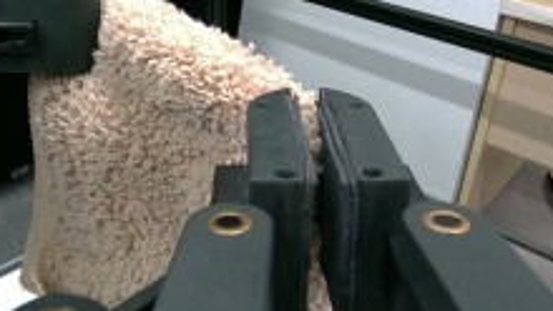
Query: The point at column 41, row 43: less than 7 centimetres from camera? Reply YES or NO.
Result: NO
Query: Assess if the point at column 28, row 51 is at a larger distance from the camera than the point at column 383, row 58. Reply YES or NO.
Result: NO
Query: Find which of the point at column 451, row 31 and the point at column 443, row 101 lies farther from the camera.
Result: the point at column 443, row 101
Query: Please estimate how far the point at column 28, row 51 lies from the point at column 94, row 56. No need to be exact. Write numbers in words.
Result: two centimetres
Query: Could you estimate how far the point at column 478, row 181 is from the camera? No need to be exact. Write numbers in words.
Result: one hundred fifty-nine centimetres
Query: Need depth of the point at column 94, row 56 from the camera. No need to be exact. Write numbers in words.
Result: seventeen centimetres
